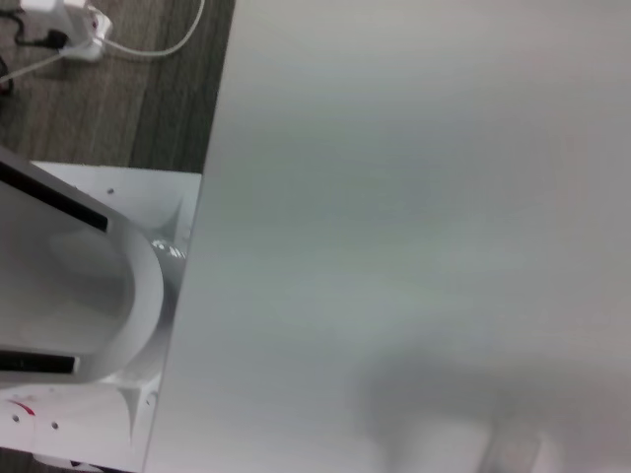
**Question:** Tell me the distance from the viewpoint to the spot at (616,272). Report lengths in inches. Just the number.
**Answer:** 8.7

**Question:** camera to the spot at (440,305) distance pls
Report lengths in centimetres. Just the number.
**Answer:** 22.9

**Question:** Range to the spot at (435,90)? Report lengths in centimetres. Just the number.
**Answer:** 25.3

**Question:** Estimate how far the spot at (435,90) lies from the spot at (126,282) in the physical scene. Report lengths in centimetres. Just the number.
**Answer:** 52.7

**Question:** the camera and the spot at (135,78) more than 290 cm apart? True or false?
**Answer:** False.

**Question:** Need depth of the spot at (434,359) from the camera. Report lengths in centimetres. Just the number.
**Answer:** 22.4

